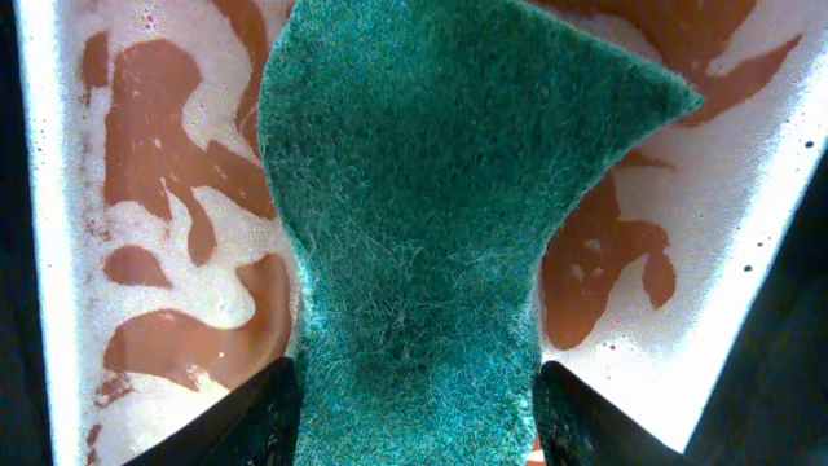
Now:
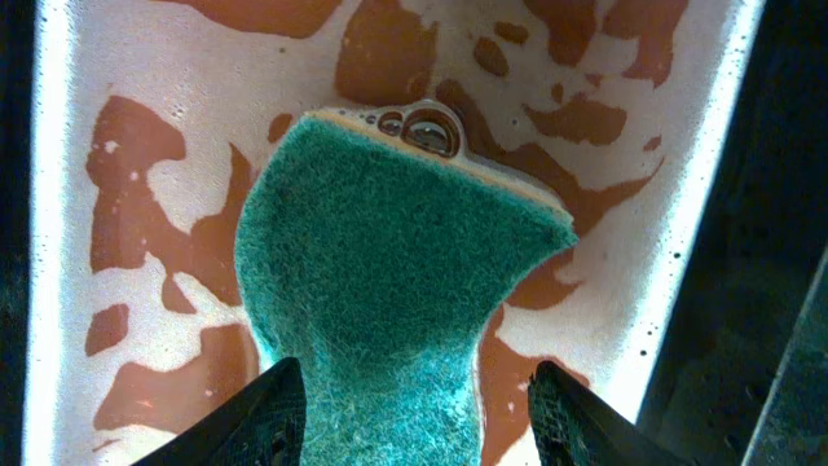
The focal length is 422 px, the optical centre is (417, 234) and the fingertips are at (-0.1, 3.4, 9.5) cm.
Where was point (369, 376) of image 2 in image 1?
[423, 282]
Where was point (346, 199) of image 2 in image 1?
[394, 50]
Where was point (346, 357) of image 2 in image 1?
[394, 258]
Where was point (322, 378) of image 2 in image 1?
[365, 286]
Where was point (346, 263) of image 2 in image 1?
[394, 137]
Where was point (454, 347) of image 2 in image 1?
[522, 250]
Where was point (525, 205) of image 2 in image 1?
[632, 57]
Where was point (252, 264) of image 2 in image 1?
[279, 144]
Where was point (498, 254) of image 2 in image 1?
[590, 127]
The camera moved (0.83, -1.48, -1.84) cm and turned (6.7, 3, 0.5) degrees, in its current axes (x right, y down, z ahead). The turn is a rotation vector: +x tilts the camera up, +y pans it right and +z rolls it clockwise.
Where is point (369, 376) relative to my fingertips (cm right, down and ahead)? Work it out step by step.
Same point in image 1: (423, 282)
Lens distortion: small
Without the rotation = (423, 282) rotated by (-6.7, -3, -0.5) degrees = (401, 333)
Parallax in y = 333 - 376 = -43 px
Pixels from centre = 333 - 234 = 99 px
Depth = (focal length · move down - pixels from centre · move ahead) / parallax = (422 · (-1.48) - 99 · (-1.84)) / (-43) = (-624.56 - (-182.16)) / (-43) = -442.4 / (-43) = 10.3 cm
Right of the camera = (x - centre x) · depth / focal length = (369 - 417) · 10.3 / 422 = -1.2 cm
Down from the camera = (y - centre y) · depth / focal length = (376 - 234) · 10.3 / 422 = 3.5 cm
Offset = (right, down, depth) - fingertips = (-1.2, 3.5, 10.3) - (-0.1, 3.4, 9.5) = (-1.1, 0.1, 0.8) cm
Between the fingers? maybe
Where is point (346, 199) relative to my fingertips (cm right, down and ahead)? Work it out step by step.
Same point in image 1: (394, 50)
Lens distortion: small
Without the rotation = (394, 50) rotated by (-6.7, -3, -0.5) degrees = (372, 106)
Parallax in y = 106 - 199 = -93 px
Pixels from centre = 106 - 234 = -128 px
Depth = (focal length · move down - pixels from centre · move ahead) / parallax = (422 · (-1.48) - (-128) · (-1.84)) / (-93) = (-624.56 - 235.52) / (-93) = -860.08 / (-93) = 9.2 cm
Right of the camera = (x - centre x) · depth / focal length = (346 - 417) · 9.2 / 422 = -1.5 cm
Down from the camera = (y - centre y) · depth / focal length = (199 - 234) · 9.2 / 422 = -0.8 cm
Offset = (right, down, depth) - fingertips = (-1.5, -0.8, 9.2) - (-0.1, 3.4, 9.5) = (-1.4, -4.2, -0.3) cm
Between the fingers? no
